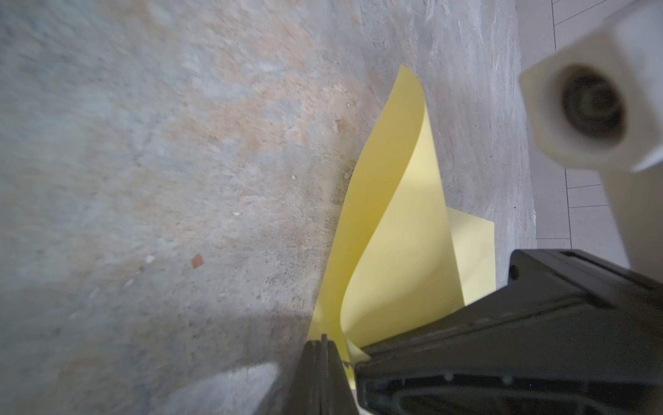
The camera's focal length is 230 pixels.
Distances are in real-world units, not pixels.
**How distant is the point at x=333, y=40 from the point at x=272, y=316? A rough figure will do. Don't use digits.**
eleven centimetres

**In the actual world, the point at x=349, y=27 is how far from the point at x=343, y=259? A rough figure will do. Don't use digits.**
ten centimetres

**How far does the point at x=313, y=315 sit from the point at x=169, y=126? A rough figure will do. Don't use digits.**
seven centimetres

**How much extra distance from the camera does the point at x=349, y=27 have compared with the point at x=169, y=126? A rough figure will do. Don't use digits.**
five centimetres

